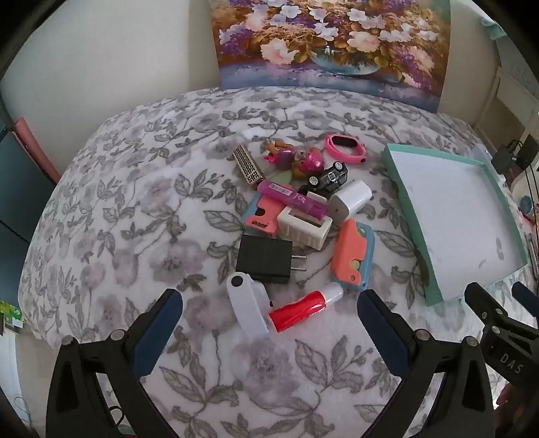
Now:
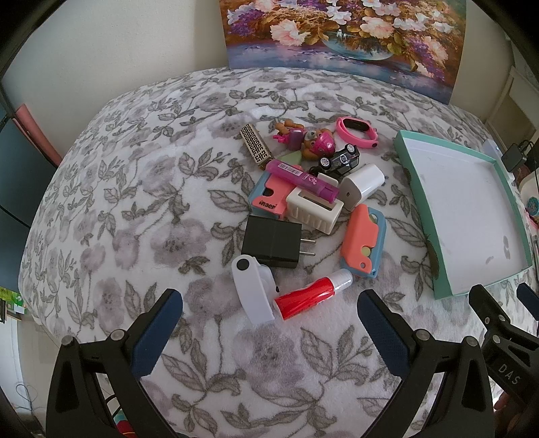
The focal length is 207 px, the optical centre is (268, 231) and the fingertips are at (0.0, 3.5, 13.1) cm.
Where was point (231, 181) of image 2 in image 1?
[225, 201]
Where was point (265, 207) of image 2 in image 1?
[257, 226]
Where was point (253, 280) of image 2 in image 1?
[247, 296]
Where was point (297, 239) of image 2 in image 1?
[288, 255]
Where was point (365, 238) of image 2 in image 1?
[354, 252]
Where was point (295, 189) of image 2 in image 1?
[285, 208]
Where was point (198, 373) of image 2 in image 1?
[197, 385]
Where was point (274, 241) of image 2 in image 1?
[266, 258]
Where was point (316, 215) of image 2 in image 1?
[306, 232]
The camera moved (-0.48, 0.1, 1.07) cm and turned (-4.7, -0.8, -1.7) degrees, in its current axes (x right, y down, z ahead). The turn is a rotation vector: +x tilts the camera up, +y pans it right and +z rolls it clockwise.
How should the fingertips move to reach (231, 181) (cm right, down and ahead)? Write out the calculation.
In image 1: (225, 201)
Lens distortion: small
With the camera's turn undone = (225, 201) rotated by (4.7, 0.8, 1.7) degrees = (229, 182)
Disparity in x = 229 - 231 = -2 px, too small to triangulate
Depth ~ 24.6 cm
Right of the camera ~ -4.5 cm
Down from the camera ~ -6.2 cm
Offset = (right, down, depth) - fingertips = (-4.5, -6.2, 24.6) - (0.0, 3.5, 13.1) = (-4.5, -9.7, 11.5) cm
Between the fingers? no
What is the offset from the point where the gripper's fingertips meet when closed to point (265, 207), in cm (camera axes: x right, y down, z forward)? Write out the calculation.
In image 1: (257, 226)
Lens distortion: small
With the camera's turn undone = (257, 226) rotated by (4.7, 0.8, 1.7) degrees = (260, 209)
Disparity in x = 260 - 265 = -5 px, too small to triangulate
Depth ~ 20.2 cm
Right of the camera = (x - centre x) * depth / focal length = (265 - 268) * 20.2 / 207 = -0.3 cm
Down from the camera = (y - centre y) * depth / focal length = (207 - 231) * 20.2 / 207 = -2.3 cm
Offset = (right, down, depth) - fingertips = (-0.3, -2.3, 20.2) - (0.0, 3.5, 13.1) = (-0.3, -5.8, 7.1) cm
Between the fingers? no
